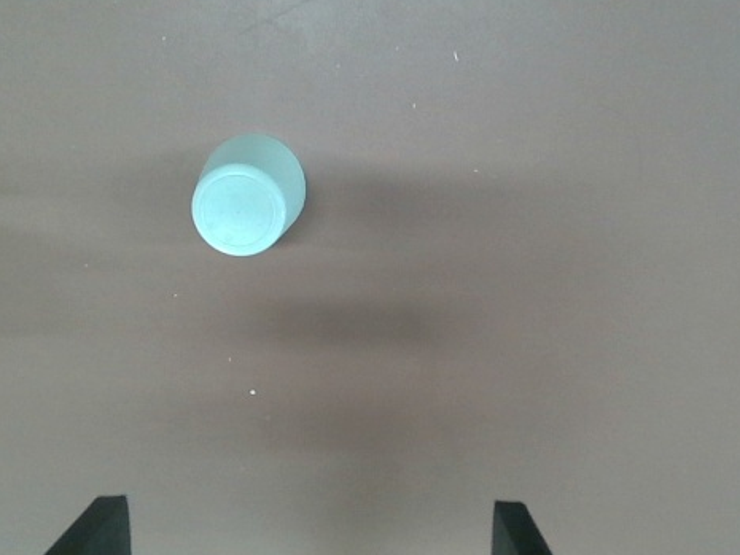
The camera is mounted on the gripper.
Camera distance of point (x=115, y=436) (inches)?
Its depth is about 20.1 inches.
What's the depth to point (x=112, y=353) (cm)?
I'd estimate 48.5 centimetres.
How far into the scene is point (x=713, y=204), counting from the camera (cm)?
Maybe 46.5 centimetres.
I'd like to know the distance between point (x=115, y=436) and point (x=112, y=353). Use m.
Close to 0.077 metres.
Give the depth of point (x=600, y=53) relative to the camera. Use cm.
About 42.7 centimetres from the camera.
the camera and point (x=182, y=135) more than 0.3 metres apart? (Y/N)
Y.
